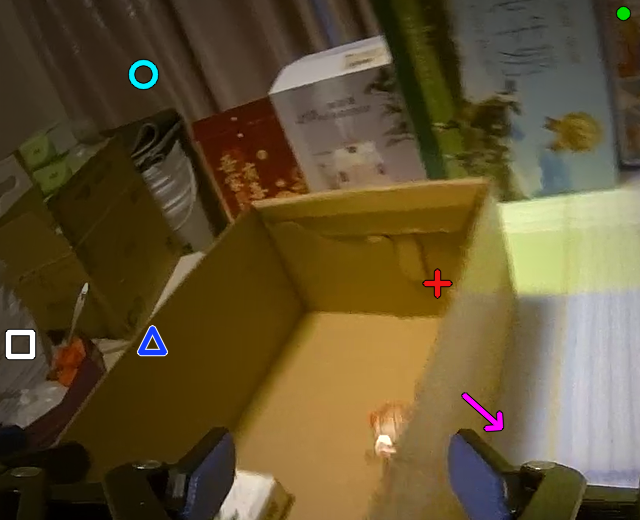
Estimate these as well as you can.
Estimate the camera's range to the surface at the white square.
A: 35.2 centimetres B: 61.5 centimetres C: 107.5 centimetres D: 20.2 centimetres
C
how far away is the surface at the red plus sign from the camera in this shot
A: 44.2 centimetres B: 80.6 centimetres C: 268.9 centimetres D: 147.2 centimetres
A
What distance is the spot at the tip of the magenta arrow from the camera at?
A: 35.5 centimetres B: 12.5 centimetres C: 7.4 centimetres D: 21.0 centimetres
A
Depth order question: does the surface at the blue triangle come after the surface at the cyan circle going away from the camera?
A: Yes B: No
B
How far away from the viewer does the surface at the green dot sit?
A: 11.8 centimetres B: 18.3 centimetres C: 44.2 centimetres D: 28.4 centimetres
C
